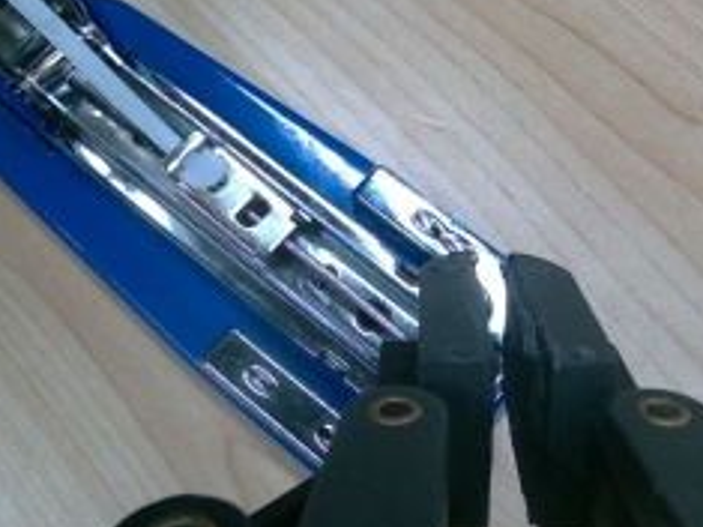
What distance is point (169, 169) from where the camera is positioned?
0.142m

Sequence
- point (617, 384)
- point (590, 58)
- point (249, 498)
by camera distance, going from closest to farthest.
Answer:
point (617, 384)
point (249, 498)
point (590, 58)

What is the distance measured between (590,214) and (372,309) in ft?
0.192

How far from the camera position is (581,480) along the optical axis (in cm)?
6.2

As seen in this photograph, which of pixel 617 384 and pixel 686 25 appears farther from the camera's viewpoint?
pixel 686 25

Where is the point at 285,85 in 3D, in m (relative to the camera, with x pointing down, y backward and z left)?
(-0.043, -0.162, 0.015)

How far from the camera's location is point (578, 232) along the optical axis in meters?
0.143

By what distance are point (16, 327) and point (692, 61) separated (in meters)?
0.169

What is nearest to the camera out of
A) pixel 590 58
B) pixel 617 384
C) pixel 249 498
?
pixel 617 384

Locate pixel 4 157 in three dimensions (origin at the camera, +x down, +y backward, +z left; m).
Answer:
(-0.023, -0.154, 0.075)

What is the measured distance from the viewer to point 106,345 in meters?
0.144

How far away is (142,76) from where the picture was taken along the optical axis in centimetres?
15.2

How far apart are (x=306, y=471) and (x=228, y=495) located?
0.62 inches

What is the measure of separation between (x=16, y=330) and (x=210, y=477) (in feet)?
0.174

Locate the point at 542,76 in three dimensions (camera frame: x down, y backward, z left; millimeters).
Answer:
(-46, -157, -48)

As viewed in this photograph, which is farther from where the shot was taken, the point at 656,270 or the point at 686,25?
the point at 686,25

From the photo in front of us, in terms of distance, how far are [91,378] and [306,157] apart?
0.064 m

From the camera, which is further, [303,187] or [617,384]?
[303,187]

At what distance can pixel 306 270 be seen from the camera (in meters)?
0.133

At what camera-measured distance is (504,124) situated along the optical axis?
15.3cm

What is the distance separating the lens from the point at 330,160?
5.68 inches

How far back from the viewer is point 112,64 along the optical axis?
0.477ft

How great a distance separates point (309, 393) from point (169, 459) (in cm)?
3.3
